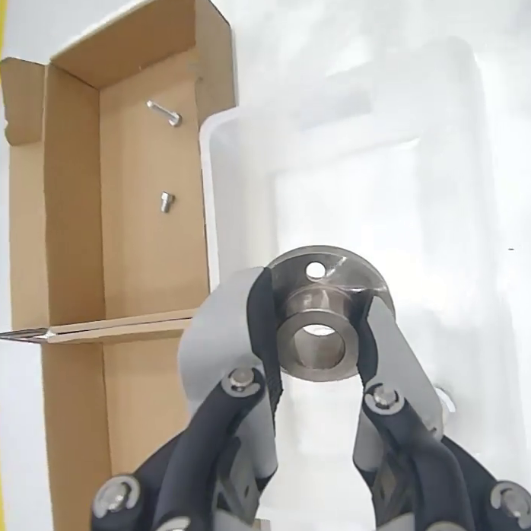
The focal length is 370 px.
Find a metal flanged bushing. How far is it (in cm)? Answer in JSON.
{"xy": [322, 287], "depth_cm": 12.6}
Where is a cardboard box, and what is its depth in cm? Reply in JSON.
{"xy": [106, 273], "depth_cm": 44.0}
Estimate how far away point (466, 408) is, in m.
0.290
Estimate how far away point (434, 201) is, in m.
0.305
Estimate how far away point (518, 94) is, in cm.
28.5
